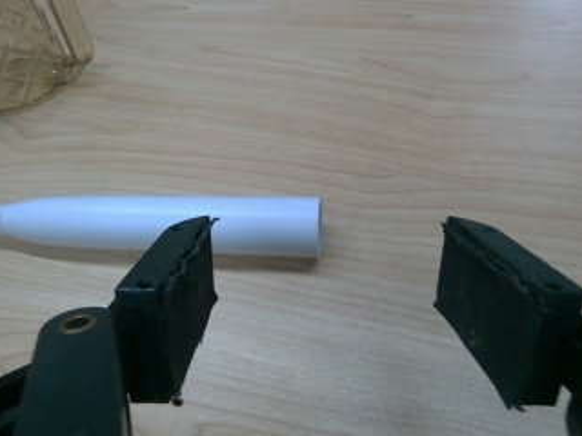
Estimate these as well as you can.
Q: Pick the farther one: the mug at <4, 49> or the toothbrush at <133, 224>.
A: The mug.
